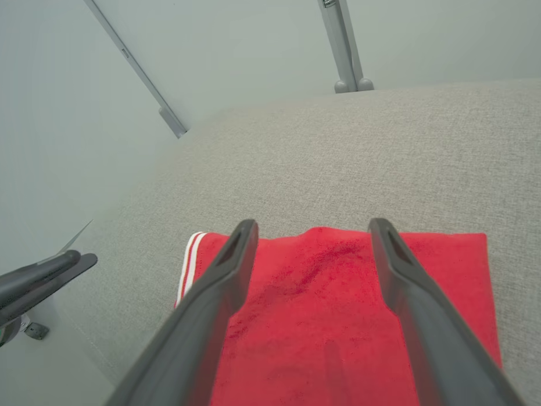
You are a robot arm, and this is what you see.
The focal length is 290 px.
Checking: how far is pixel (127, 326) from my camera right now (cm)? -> ~31.9 cm.
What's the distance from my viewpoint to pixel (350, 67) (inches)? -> ~27.3 in.
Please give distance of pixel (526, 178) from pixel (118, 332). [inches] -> ~16.1 in.
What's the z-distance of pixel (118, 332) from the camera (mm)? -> ~325 mm.
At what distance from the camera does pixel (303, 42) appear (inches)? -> ~28.5 in.
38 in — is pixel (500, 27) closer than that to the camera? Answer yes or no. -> Yes.
